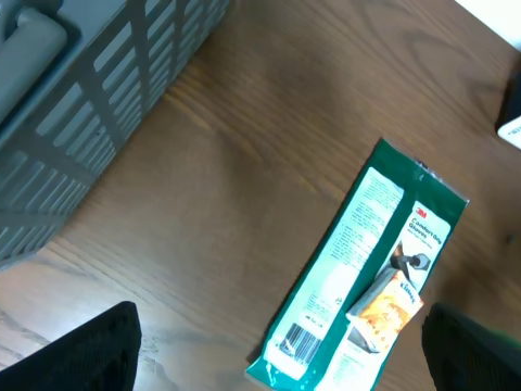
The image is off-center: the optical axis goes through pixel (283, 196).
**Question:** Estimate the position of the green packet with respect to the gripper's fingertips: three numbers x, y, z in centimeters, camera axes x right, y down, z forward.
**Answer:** (13.9, -1.6, 32.0)

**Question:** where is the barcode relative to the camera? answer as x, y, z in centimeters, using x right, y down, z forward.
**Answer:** (1.8, 15.0, 36.1)

